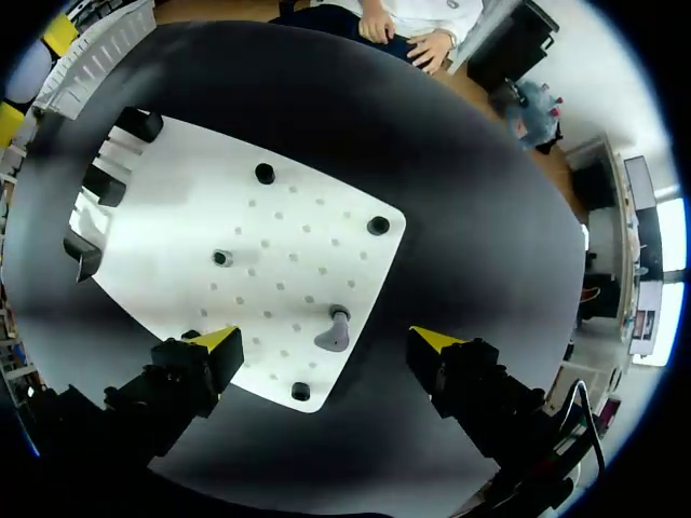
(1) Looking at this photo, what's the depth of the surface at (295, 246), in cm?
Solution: 14.2 cm
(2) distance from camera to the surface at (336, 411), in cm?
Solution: 14.1 cm
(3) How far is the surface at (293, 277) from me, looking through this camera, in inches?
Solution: 5.5 in
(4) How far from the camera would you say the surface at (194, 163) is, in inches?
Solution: 5.3 in
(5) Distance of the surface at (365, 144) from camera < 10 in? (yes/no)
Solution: yes
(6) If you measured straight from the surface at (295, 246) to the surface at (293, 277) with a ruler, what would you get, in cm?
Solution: 2.0 cm
